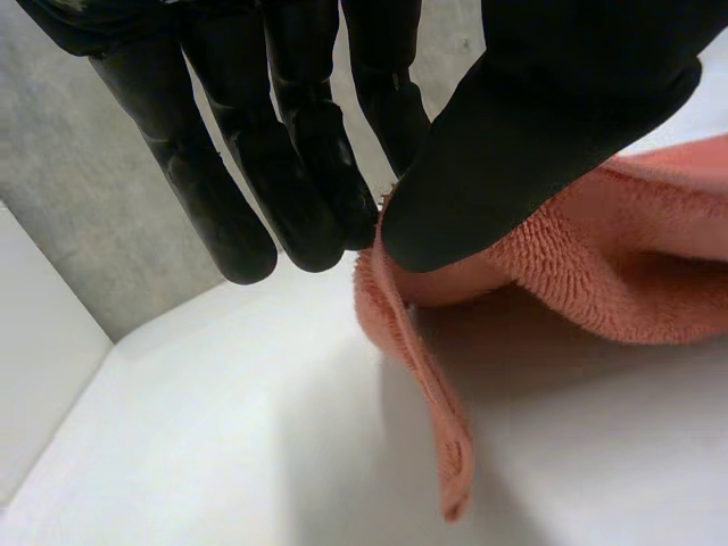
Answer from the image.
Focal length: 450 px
- Need the camera-distance difference: the spot at [132, 195] minus the spot at [664, 381].
(A) 43 cm
(B) 25 cm
- (A) 43 cm
- Which is nearer to the camera, would you say: the spot at [469, 503] or the spot at [315, 357]?
(A) the spot at [315, 357]
(B) the spot at [469, 503]
- (B) the spot at [469, 503]
- Work out how far the spot at [315, 357] is from the spot at [130, 443].
(A) 11 cm
(B) 17 cm
(C) 27 cm
(D) 42 cm
- (B) 17 cm
- For this image, determine the depth of the spot at [130, 443].
(A) 36 cm
(B) 54 cm
- (A) 36 cm
- The spot at [439, 312] from the spot at [132, 195], distance?
(A) 5 cm
(B) 11 cm
(C) 23 cm
(D) 50 cm
- (D) 50 cm
- Between the spot at [469, 503] and the spot at [148, 245], what's the distance?
(A) 105 cm
(B) 183 cm
(C) 34 cm
(D) 60 cm
- (D) 60 cm
- What's the z-distance of the spot at [148, 245] from the camera?
(A) 31 cm
(B) 64 cm
- (B) 64 cm
